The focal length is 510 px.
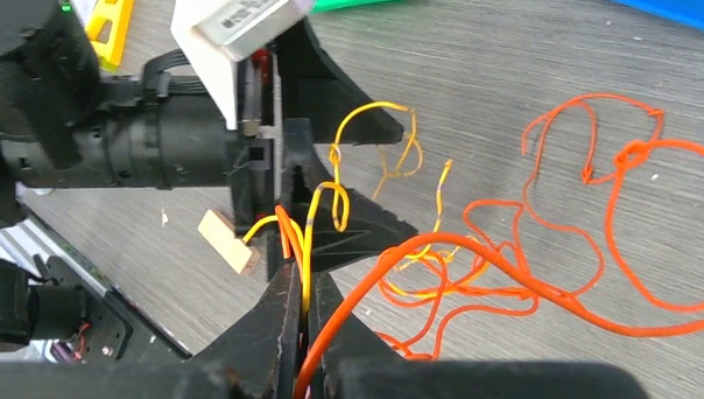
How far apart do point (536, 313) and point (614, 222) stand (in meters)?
0.074

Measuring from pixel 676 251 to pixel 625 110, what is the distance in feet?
0.303

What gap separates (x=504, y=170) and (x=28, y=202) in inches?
26.60

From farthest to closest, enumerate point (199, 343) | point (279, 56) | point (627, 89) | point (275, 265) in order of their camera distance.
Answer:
1. point (199, 343)
2. point (627, 89)
3. point (279, 56)
4. point (275, 265)

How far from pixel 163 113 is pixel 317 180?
0.257 feet

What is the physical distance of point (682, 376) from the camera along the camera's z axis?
0.289 metres

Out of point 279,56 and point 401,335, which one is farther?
point 401,335

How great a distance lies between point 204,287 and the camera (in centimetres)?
48.8

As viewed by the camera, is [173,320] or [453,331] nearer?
[453,331]

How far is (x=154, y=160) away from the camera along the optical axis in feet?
0.749

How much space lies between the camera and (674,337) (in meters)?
0.295

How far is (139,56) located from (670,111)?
0.566 metres

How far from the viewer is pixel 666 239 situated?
0.307 m

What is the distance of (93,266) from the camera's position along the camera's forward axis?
0.596 m

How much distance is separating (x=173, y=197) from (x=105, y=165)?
32.3cm

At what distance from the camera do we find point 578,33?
1.169ft

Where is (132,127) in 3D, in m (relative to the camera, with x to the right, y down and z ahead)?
(-0.100, -0.032, 0.223)

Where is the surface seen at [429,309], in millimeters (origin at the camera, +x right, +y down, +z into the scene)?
(56, 81, 370)

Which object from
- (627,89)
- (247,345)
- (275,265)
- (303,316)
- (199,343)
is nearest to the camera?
(247,345)

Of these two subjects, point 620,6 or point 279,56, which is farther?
point 620,6

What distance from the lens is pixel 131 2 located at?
0.650 metres

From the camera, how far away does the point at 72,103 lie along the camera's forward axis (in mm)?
194

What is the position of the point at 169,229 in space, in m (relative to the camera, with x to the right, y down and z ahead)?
(-0.198, 0.032, 0.532)
